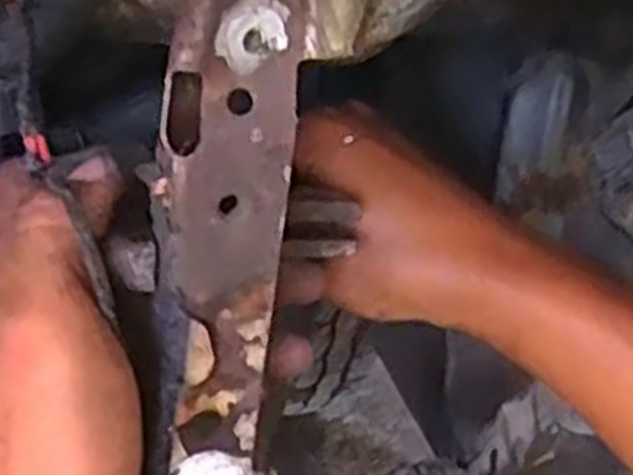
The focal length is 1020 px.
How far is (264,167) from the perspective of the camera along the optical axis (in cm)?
29.1

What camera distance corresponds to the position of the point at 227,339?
309mm

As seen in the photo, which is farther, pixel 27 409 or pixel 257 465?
pixel 257 465

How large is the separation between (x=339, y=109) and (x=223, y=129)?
117mm

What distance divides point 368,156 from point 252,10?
11.8 cm

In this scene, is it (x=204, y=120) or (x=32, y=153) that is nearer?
(x=32, y=153)

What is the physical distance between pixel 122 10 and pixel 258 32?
0.043 meters

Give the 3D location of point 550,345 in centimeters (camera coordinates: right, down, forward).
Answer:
(8.3, 3.8, 35.9)

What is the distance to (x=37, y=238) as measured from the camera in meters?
0.282

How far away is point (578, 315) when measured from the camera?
1.156 ft

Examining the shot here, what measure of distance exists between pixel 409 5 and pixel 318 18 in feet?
0.156

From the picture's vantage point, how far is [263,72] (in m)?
0.286

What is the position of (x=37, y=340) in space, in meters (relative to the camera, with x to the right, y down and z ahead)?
(-0.072, 0.027, 0.268)

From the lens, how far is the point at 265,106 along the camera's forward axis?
0.940 feet

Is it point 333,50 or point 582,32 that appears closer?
point 333,50

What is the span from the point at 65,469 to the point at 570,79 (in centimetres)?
35.5

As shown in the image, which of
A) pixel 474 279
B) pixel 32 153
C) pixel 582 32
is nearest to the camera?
pixel 32 153

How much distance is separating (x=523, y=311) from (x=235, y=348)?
112 mm

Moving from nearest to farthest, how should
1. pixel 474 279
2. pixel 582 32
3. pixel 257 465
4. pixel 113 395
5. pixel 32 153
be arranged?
pixel 32 153 < pixel 113 395 < pixel 257 465 < pixel 474 279 < pixel 582 32

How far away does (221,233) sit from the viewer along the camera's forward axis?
0.294 metres

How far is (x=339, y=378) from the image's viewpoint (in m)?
1.182

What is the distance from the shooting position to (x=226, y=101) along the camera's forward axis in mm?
285

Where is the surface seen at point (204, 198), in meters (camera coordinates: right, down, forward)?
(-0.031, -0.011, 0.289)
